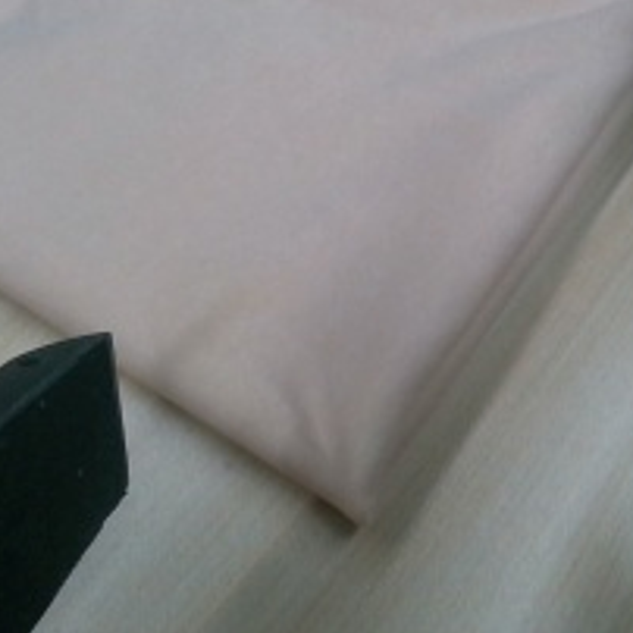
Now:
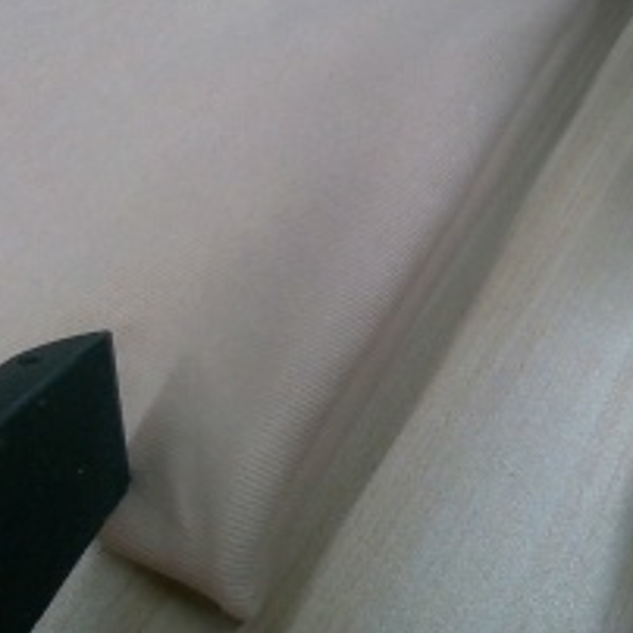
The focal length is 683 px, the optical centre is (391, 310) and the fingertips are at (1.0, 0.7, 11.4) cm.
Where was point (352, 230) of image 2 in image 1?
[455, 235]
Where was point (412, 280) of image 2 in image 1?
[502, 276]
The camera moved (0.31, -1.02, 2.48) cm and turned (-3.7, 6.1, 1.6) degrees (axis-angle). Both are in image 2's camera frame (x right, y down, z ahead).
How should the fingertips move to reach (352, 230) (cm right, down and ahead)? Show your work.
Match in image 1: (455, 235)
Lens distortion: small
With the camera's turn undone = (455, 235) rotated by (3.7, -6.1, -1.6) degrees = (380, 190)
Disparity in y = 190 − 230 = -40 px
Pixels from centre = 190 − 310 = -120 px
Depth = (focal length × move down − pixels from centre × move ahead) ÷ disparity = (683 × (-1.02) − (-120) × 2.48) ÷ (-40) = (-696.66 − (-297.6)) ÷ (-40) = -399.06 ÷ (-40) = 10.0 cm
Right of the camera = (x − centre x) × depth ÷ focal length = (352 − 391) × 10.0 ÷ 683 = -0.6 cm
Down from the camera = (y − centre y) × depth ÷ focal length = (230 − 310) × 10.0 ÷ 683 = -1.2 cm
Offset = (right, down, depth) − fingertips = (-0.6, -1.2, 10.0) − (1.0, 0.7, 11.4) = (-1.6, -1.9, -1.4) cm
Between the fingers? no
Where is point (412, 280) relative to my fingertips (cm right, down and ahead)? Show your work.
Match in image 1: (502, 276)
Lens distortion: small
With the camera's turn undone = (502, 276) rotated by (3.7, -6.1, -1.6) degrees = (427, 230)
Disparity in y = 230 − 280 = -50 px
Pixels from centre = 230 − 310 = -80 px
Depth = (focal length × move down − pixels from centre × move ahead) ÷ disparity = (683 × (-1.02) − (-80) × 2.48) ÷ (-50) = (-696.66 − (-198.4)) ÷ (-50) = -498.26 ÷ (-50) = 10.0 cm
Right of the camera = (x − centre x) × depth ÷ focal length = (412 − 391) × 10.0 ÷ 683 = 0.3 cm
Down from the camera = (y − centre y) × depth ÷ focal length = (280 − 310) × 10.0 ÷ 683 = -0.4 cm
Offset = (right, down, depth) − fingertips = (0.3, -0.4, 10.0) − (1.0, 0.7, 11.4) = (-0.7, -1.1, -1.4) cm
Between the fingers? maybe
